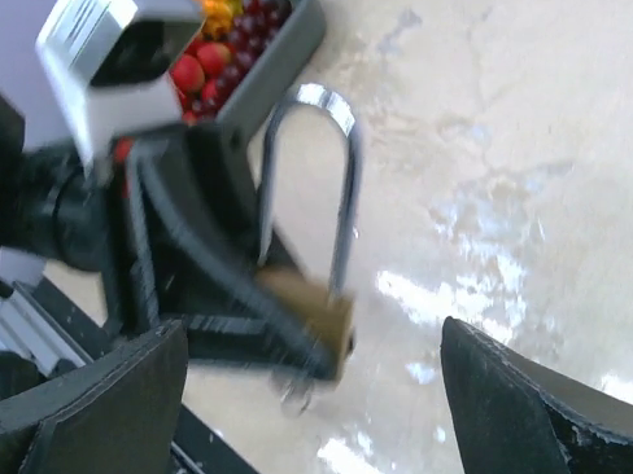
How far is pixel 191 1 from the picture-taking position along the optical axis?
0.647 ft

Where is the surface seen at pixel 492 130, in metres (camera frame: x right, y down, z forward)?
(0.150, -0.091, 0.441)

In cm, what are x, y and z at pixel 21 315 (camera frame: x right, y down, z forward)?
(-40.0, 10.6, 68.1)

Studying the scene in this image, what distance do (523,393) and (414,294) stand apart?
32.9 cm

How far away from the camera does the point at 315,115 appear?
1.822ft

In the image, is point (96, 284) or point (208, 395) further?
point (96, 284)

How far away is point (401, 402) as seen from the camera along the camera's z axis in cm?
38.1

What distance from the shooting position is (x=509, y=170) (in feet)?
1.37

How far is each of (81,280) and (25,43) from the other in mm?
299

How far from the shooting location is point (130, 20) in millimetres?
173

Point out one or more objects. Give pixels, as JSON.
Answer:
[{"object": "key", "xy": [297, 396]}]

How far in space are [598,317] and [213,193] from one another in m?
0.27

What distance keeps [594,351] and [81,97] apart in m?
0.33

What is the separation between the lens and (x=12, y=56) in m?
0.63

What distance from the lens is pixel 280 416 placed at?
0.43 meters

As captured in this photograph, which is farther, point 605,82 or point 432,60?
point 432,60

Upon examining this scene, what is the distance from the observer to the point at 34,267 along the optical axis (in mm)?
718

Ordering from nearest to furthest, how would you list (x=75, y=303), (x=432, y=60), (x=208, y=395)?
(x=208, y=395) < (x=432, y=60) < (x=75, y=303)
